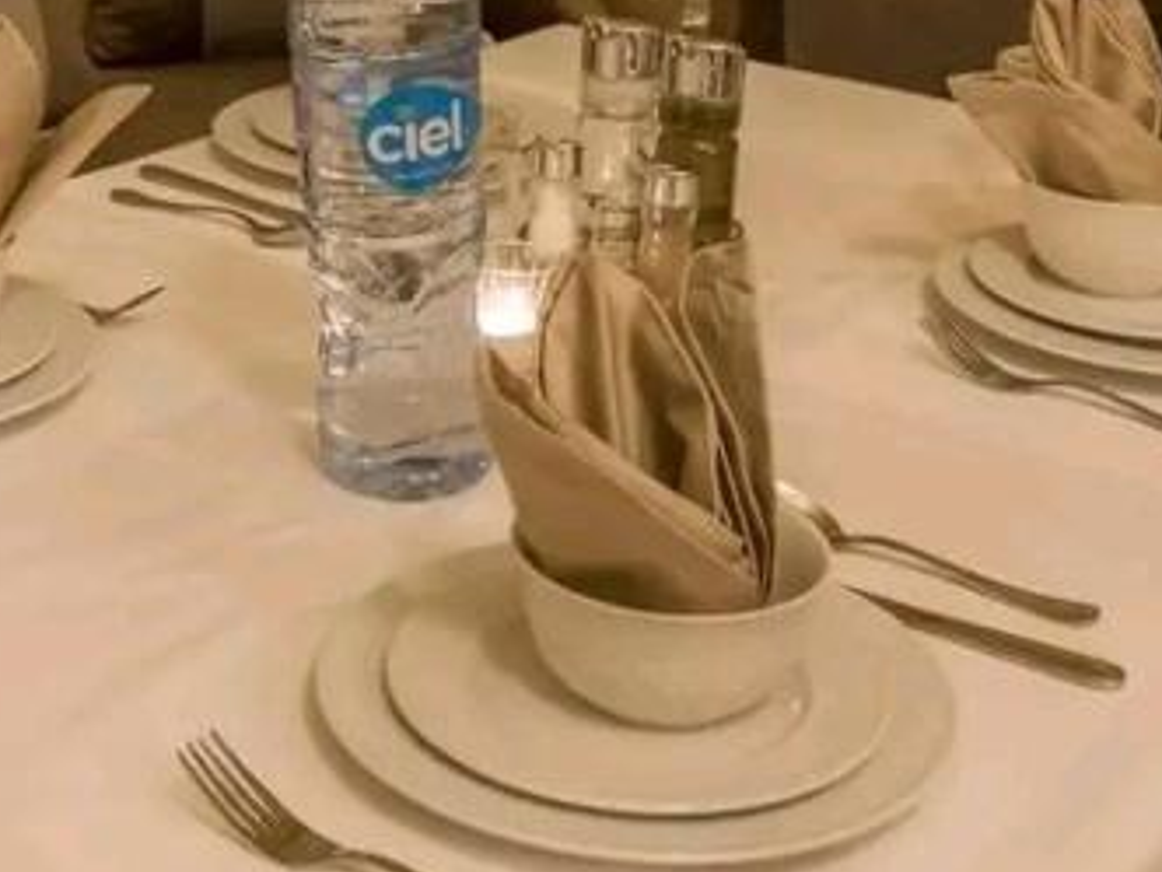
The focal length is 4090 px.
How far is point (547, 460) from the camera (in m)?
1.652
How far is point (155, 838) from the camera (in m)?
1.632
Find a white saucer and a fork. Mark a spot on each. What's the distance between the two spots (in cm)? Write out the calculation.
White saucer: pixel (628, 835), depth ≈ 161.3 cm
Fork: pixel (327, 852), depth ≈ 161.3 cm
Gap in the image plane ≈ 11.9 cm
Depth gap = 161.3 - 161.3 = 0.0 cm
Total distance = √(gap in the image plane² + depth gap²) = √(11.9² + 0.0²) = 11.9 cm
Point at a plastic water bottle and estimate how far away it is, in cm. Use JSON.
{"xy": [390, 180], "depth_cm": 192.5}
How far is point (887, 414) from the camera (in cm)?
207.2
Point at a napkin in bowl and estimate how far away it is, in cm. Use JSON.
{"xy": [642, 436], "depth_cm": 172.6}
